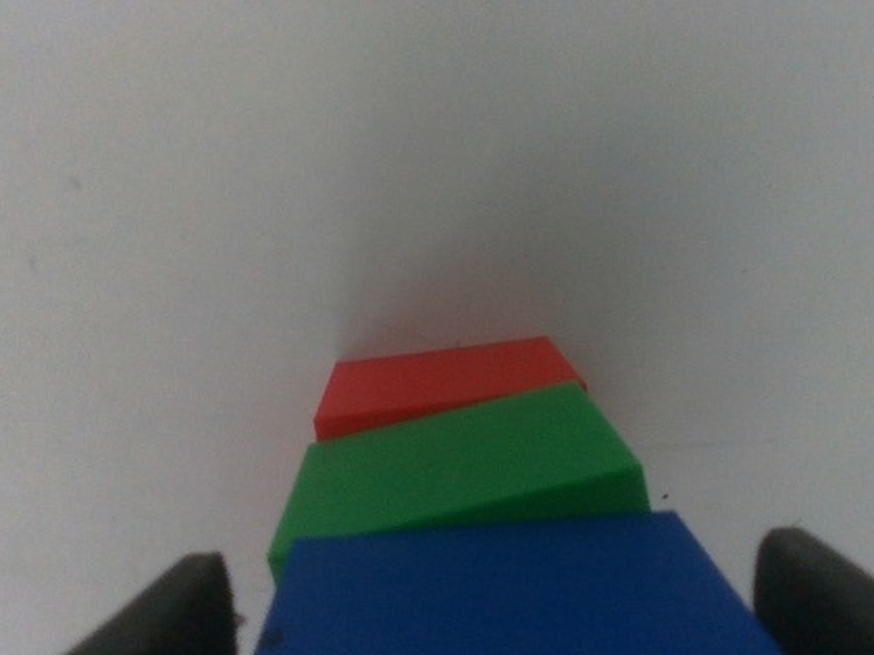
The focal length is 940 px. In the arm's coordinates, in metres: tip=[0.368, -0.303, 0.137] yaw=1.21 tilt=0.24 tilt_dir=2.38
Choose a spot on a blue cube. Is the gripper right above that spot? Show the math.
Blue cube: at (517, 637)
Going straight down, the gripper lands at: (514, 605)
Error right in the picture ≈ -0.003 m
Error up in the picture ≈ 0.005 m, after correcting for the viewing angle (in raw pixels, the point is below the landing spot)
Picture right, in the arm's axes = (cos(yaw), sin(yaw)) = (cos(1.21), sin(1.21)) = (0.353, 0.936)
Picture up, in the arm's axes = (-sin(yaw), cos(yaw)) = (-0.936, 0.353)
Move = error right * picture right + error up * picture up = -0.003 * (0.353, 0.936) + 0.005 * (-0.936, 0.353) = (-0.006, -0.001) m
New position = tip + move = (0.368, -0.303) + (-0.006, -0.001) = (0.362, -0.304) m
Distance to move = sqrt((-0.006)^2 + (-0.001)^2) = 0.006 m
Lined up (within 0.02 m)? 0.006 < 0.02, so yes
